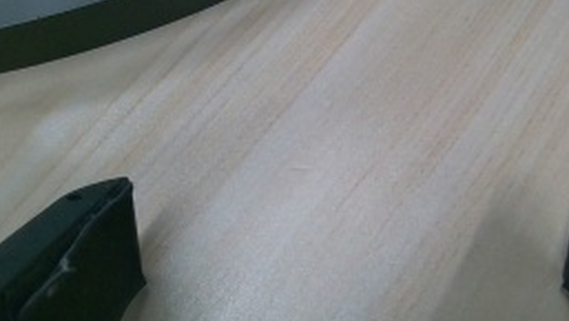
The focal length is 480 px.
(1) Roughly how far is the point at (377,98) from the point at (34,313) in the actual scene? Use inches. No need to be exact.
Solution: ~3 in.
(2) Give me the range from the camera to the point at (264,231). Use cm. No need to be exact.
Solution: ~11 cm.
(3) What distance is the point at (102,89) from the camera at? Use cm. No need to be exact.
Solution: ~12 cm.
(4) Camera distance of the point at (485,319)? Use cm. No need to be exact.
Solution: ~10 cm.
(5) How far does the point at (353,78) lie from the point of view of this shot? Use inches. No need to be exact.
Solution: ~5 in.
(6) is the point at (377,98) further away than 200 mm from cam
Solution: No.
